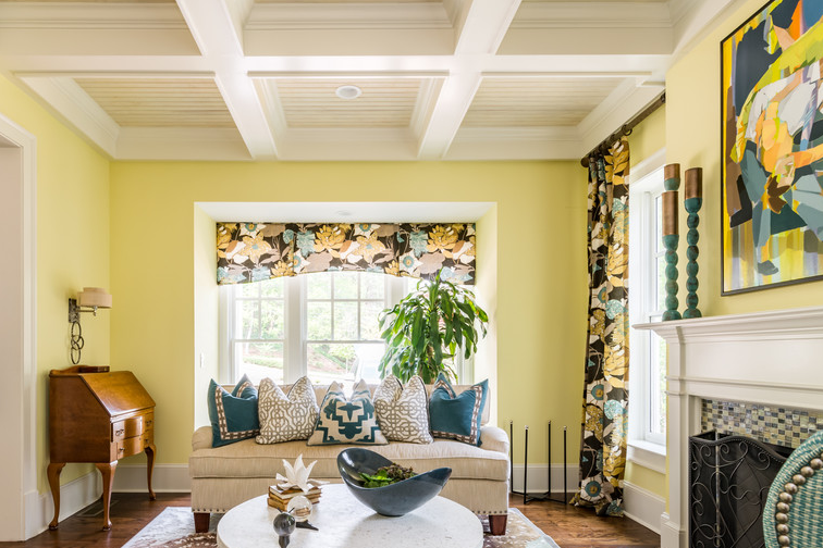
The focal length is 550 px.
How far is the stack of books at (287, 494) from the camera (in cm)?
226.4
